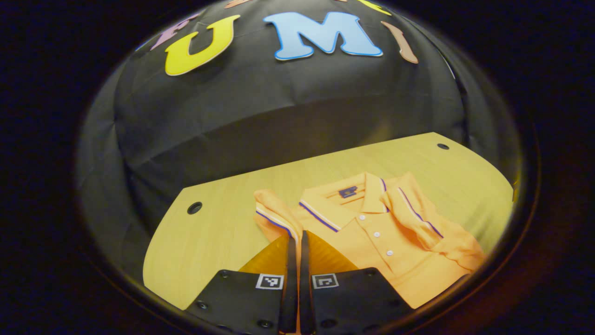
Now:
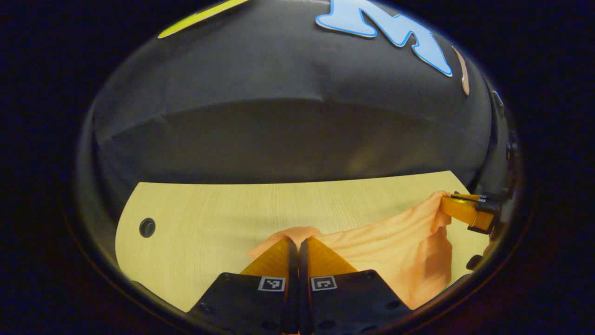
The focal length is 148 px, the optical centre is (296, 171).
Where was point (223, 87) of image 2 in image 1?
[237, 111]
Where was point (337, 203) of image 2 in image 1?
[327, 166]
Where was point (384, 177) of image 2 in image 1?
[366, 146]
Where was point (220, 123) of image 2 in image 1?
[241, 132]
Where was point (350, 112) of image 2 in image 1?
[316, 108]
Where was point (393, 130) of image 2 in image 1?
[353, 110]
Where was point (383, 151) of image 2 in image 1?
[353, 127]
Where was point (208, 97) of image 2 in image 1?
[229, 118]
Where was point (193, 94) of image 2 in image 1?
[219, 118]
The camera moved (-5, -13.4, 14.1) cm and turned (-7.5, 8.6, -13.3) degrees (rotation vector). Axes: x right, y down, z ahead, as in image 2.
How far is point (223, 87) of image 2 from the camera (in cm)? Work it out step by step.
Match in image 1: (237, 111)
Lens distortion: too large to triangulate
Depth by eye ≈ 20.0 cm
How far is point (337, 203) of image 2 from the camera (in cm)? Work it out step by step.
Match in image 1: (327, 166)
Lens distortion: too large to triangulate
Depth by eye ≈ 29.5 cm
